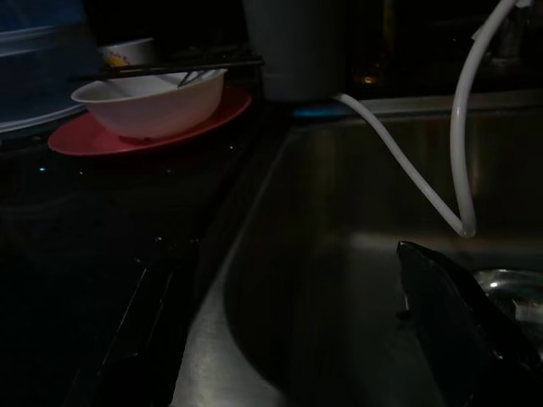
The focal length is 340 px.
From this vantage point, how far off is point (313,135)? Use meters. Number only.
0.42
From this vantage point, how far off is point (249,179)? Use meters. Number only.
0.29
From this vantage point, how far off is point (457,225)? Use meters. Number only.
0.33
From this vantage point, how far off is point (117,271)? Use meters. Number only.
0.17
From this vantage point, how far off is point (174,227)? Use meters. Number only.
0.20
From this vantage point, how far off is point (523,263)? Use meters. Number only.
0.41
